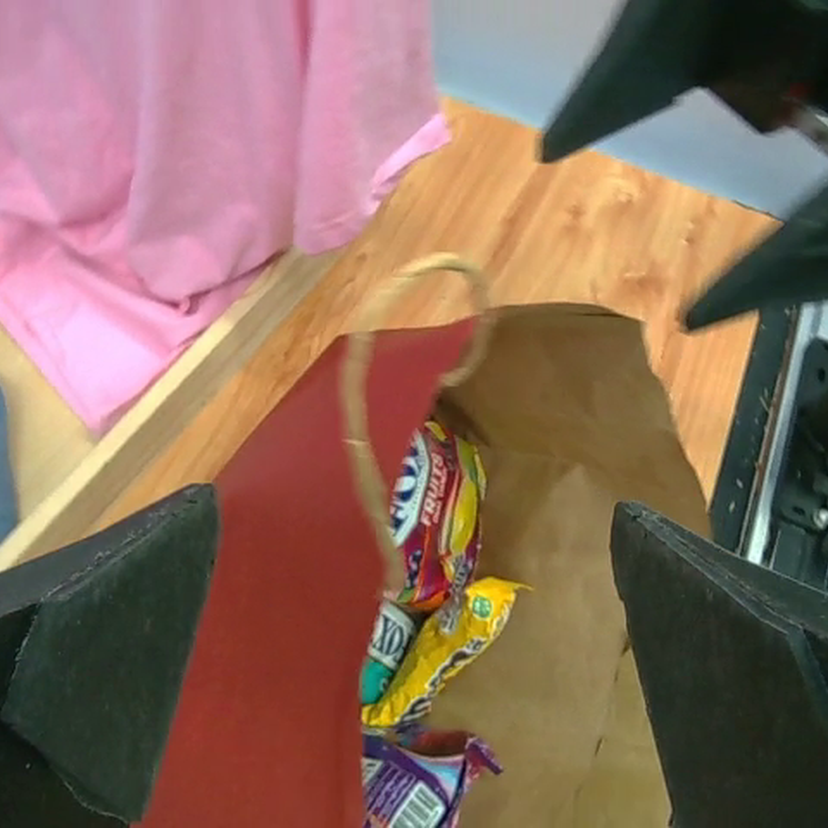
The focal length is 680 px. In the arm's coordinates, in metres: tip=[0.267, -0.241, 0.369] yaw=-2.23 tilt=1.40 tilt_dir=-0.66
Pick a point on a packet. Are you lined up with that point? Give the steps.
Packet: pixel (440, 483)
Where the gripper would land if lowered vertically: (392, 695)
Error right in the image ≈ 0.023 m
Error up in the image ≈ 0.113 m
Image right, in the arm's axes = (cos(yaw), sin(yaw)) = (cos(-2.23), sin(-2.23)) = (-0.612, -0.790)
Image up, in the arm's axes = (-sin(yaw), cos(yaw)) = (0.790, -0.612)
Move = error right × image right + error up × image up = 0.023 × (-0.612, -0.790) + 0.113 × (0.790, -0.612) = (0.075, -0.087) m
Goal = tip + move = (0.267, -0.241) + (0.075, -0.087) = (0.342, -0.328) m
Distance to move = √(0.075² + (-0.087)²) = 0.115 m
Lined up (within 0.02 m)? 0.115 ≥ 0.02, so no
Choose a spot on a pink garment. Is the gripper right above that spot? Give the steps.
Pink garment: pixel (133, 214)
Where the gripper would land if lowered vertically: (392, 695)
Error right in the image ≈ -0.209 m
Error up in the image ≈ 0.321 m
Image right, in the arm's axes = (cos(yaw), sin(yaw)) = (cos(-2.23), sin(-2.23)) = (-0.612, -0.790)
Image up, in the arm's axes = (-sin(yaw), cos(yaw)) = (0.790, -0.612)
Move = error right × image right + error up × image up = -0.209 × (-0.612, -0.790) + 0.321 × (0.790, -0.612) = (0.381, -0.031) m
Goal = tip + move = (0.267, -0.241) + (0.381, -0.031) = (0.648, -0.272) m
Distance to move = √(0.381² + (-0.031)²) = 0.382 m
Lined up (within 0.02 m)? 0.382 ≥ 0.02, so no
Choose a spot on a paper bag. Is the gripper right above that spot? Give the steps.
Paper bag: pixel (563, 404)
Where the gripper would land if lowered vertically: (392, 695)
Error right in the image ≈ 0.085 m
Error up in the image ≈ 0.135 m
Image right, in the arm's axes = (cos(yaw), sin(yaw)) = (cos(-2.23), sin(-2.23)) = (-0.612, -0.790)
Image up, in the arm's axes = (-sin(yaw), cos(yaw)) = (0.790, -0.612)
Move = error right × image right + error up × image up = 0.085 × (-0.612, -0.790) + 0.135 × (0.790, -0.612) = (0.055, -0.150) m
Goal = tip + move = (0.267, -0.241) + (0.055, -0.150) = (0.322, -0.391) m
Distance to move = √(0.055² + (-0.150)²) = 0.160 m
Lined up (within 0.02 m)? 0.160 ≥ 0.02, so no
